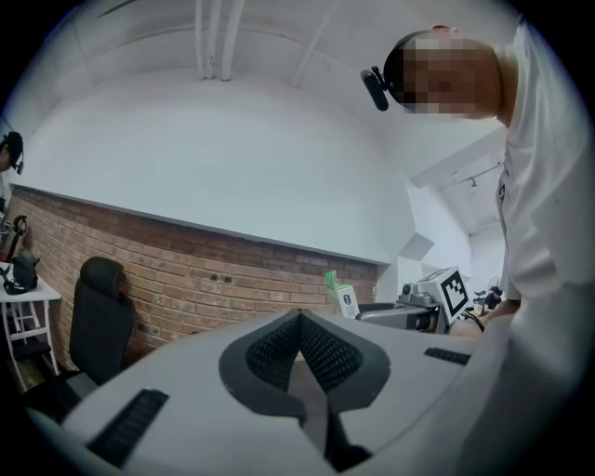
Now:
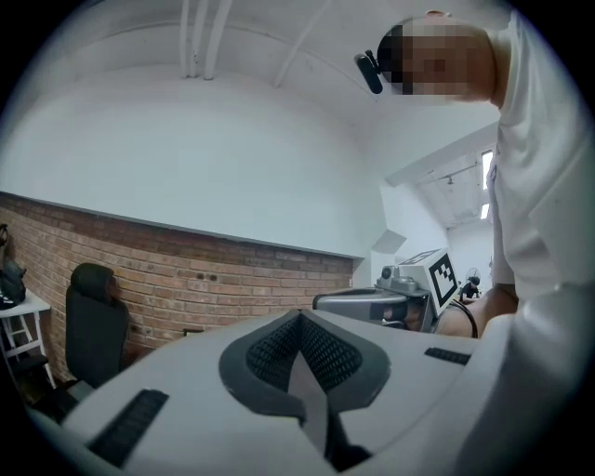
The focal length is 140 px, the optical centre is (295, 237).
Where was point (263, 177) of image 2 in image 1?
[284, 174]
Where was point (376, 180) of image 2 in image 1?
[403, 180]
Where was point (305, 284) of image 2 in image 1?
[326, 291]
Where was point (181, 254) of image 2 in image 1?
[195, 252]
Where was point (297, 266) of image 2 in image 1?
[319, 271]
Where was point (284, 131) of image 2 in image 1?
[305, 129]
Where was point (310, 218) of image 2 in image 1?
[333, 219]
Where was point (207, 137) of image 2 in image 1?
[226, 133]
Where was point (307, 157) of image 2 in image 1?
[329, 155]
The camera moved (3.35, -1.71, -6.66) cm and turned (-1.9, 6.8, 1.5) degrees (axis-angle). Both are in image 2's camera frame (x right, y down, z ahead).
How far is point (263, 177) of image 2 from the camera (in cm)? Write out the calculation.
In image 1: (284, 174)
Lens distortion: small
With the camera's turn undone = (284, 174) rotated by (1.9, -6.8, -1.5) degrees = (265, 168)
Shift in y = 168 − 177 = -9 px, too small to triangulate
Depth by eye ≈ 80.5 cm
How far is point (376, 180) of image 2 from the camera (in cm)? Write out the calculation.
In image 1: (403, 180)
Lens distortion: too large to triangulate
Depth by eye ≈ 106.5 cm
